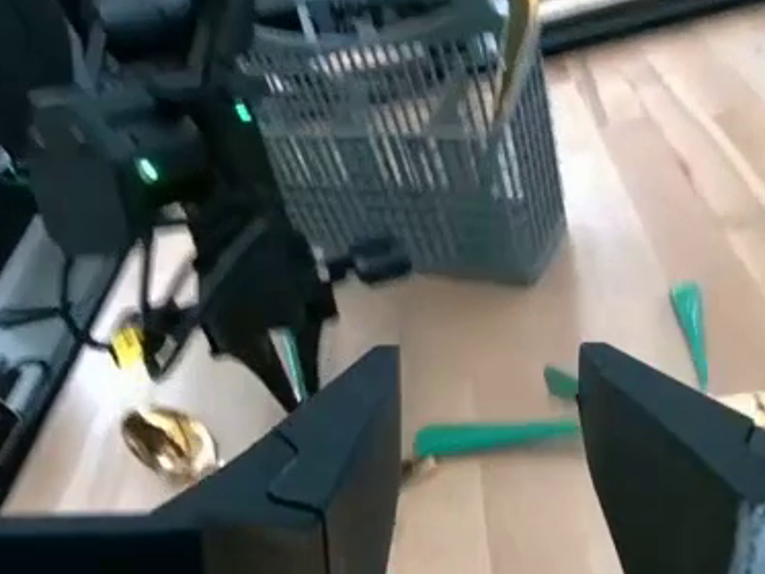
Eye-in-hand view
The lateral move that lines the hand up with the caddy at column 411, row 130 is 0.021 metres left.
